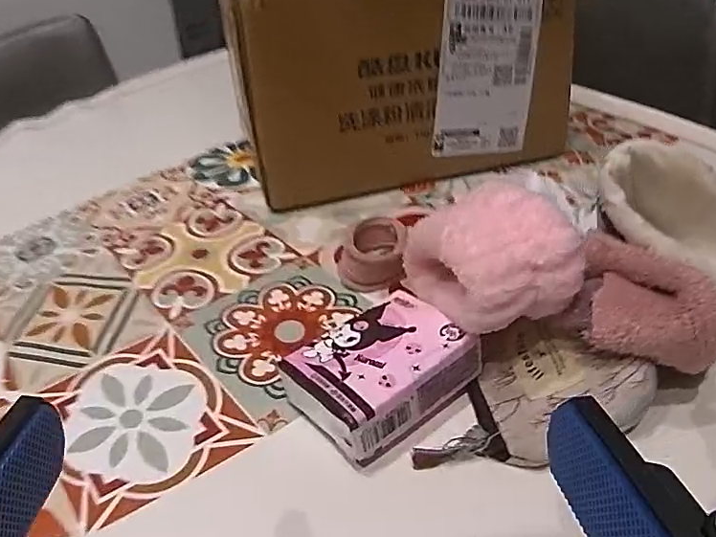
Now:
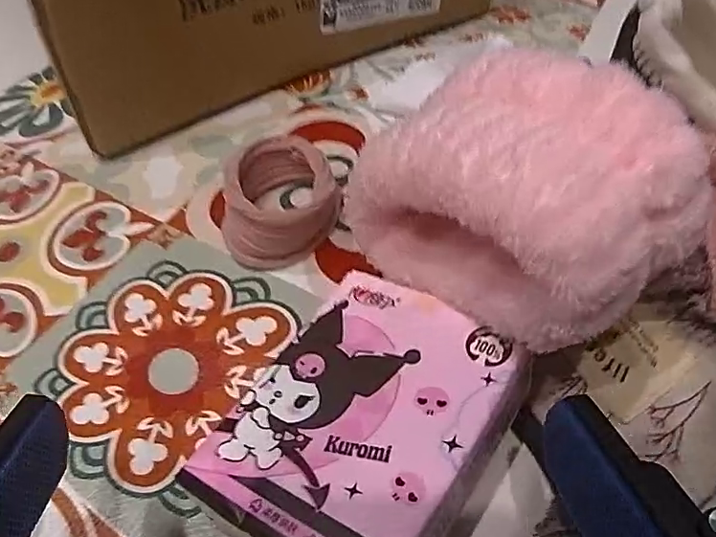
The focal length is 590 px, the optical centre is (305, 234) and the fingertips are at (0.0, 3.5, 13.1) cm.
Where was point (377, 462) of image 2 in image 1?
[377, 367]
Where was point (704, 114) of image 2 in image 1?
[628, 231]
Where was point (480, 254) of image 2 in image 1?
[455, 283]
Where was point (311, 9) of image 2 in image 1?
[427, 138]
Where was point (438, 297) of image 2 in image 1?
[436, 307]
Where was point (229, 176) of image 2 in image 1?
[349, 235]
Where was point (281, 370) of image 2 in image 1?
[346, 326]
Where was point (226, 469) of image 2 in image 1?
[304, 360]
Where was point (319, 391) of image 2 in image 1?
[360, 336]
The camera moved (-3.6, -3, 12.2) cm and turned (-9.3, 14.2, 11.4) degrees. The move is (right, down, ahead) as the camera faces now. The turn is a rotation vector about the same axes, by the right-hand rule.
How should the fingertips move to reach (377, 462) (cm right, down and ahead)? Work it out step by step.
Same point in image 1: (377, 367)
Lens distortion: small
With the camera's turn undone = (377, 367) rotated by (9.3, -14.2, -11.4) degrees = (246, 267)
Parallax in y = 267 − 462 = -195 px
Pixels from centre = 267 − 234 = 33 px
Depth = (focal length × move down − pixels from centre × move ahead) / parallax = (590 × (-3) − 33 × 12.2) / (-195) = (-1770 − 402.6) / (-195) = -2172.6 / (-195) = 11.1 cm
Right of the camera ≈ 1.4 cm
Down from the camera ≈ 4.5 cm
From the fingertips = (right, down, depth) − fingertips = (1.4, 4.5, 11.1) − (0.0, 3.5, 13.1) = (1.4, 1.0, -2.0) cm
If I closed now, would that point be between the fingertips? yes
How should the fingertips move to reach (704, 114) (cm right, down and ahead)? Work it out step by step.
Same point in image 1: (628, 231)
Lens distortion: too large to triangulate
Depth by eye ≈ 13.6 cm
Right of the camera ≈ 11.2 cm
Down from the camera ≈ -3.4 cm
From the fingertips = (right, down, depth) − fingertips = (11.2, -3.4, 13.6) − (0.0, 3.5, 13.1) = (11.2, -6.9, 0.5) cm
If I closed now, would that point be between the fingertips? no
